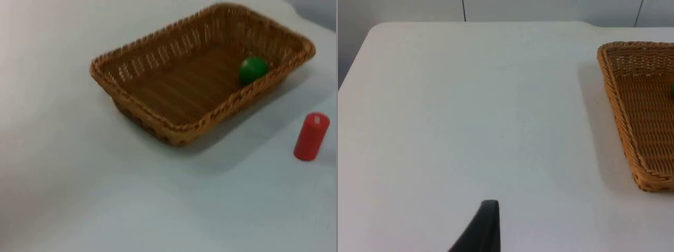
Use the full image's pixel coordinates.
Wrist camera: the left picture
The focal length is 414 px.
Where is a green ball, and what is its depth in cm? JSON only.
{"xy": [253, 68], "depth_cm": 59.5}
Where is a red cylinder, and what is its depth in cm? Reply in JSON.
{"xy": [312, 136], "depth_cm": 50.6}
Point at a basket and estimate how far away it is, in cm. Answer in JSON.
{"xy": [156, 127], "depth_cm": 49.8}
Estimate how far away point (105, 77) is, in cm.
54.0
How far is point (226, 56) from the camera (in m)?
0.684
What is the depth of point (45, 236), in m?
0.454
